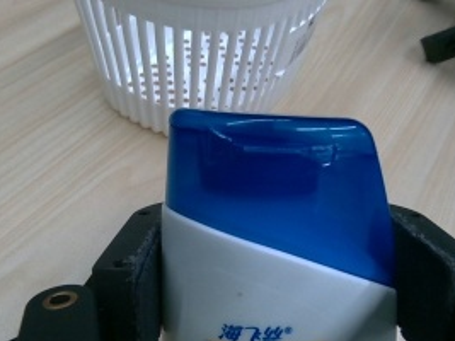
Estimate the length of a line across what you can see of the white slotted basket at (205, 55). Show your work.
True size: about 11.2 cm
Opposite edges: (97, 66), (297, 66)
Apparent size = 297 - 97 = 200 px
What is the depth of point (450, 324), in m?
0.07
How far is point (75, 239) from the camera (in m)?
0.19
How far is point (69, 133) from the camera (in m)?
0.22
